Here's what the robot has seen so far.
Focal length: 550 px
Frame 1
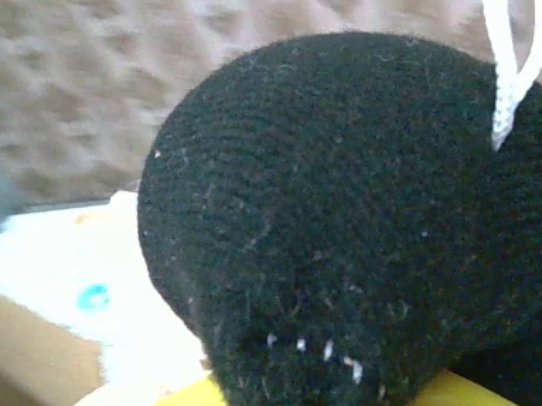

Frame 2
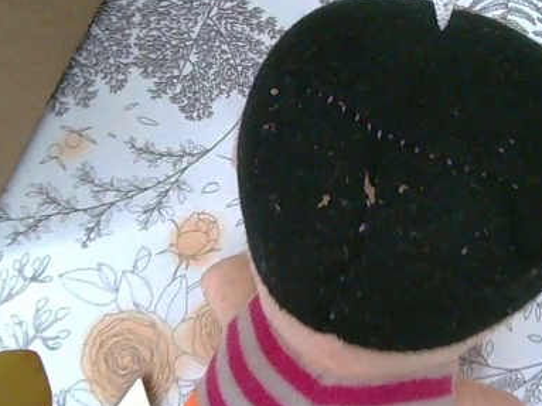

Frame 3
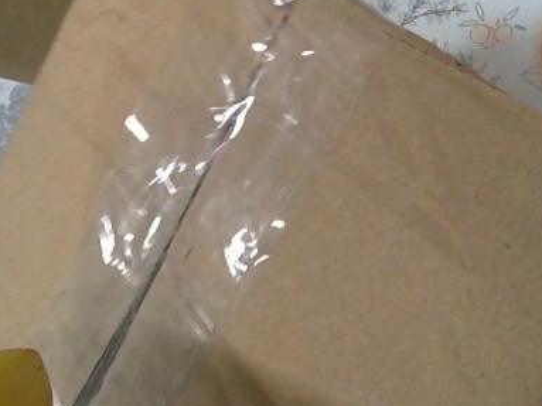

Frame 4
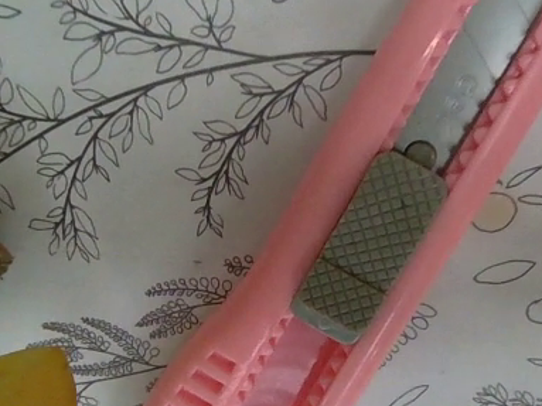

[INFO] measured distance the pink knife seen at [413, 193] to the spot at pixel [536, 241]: 3.0 cm
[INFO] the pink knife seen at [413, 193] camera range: 8.8 cm
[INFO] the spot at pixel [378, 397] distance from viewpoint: 11.6 cm
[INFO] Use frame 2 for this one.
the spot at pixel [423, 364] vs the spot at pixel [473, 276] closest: The spot at pixel [473, 276]
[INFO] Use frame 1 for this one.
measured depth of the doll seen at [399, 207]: 6.7 cm
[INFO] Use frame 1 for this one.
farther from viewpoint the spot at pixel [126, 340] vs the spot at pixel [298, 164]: The spot at pixel [126, 340]
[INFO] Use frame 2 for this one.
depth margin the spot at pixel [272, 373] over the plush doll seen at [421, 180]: 3.3 cm
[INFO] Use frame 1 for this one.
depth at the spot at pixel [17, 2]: 68.4 cm
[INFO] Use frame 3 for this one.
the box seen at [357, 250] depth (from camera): 8.8 cm
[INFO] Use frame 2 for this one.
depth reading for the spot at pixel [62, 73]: 23.1 cm
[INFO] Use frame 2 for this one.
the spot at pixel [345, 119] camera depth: 12.5 cm
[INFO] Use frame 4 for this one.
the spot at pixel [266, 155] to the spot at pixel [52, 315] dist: 5.9 cm
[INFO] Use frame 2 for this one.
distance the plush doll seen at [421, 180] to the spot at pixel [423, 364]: 5.6 cm
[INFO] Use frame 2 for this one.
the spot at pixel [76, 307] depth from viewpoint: 23.7 cm
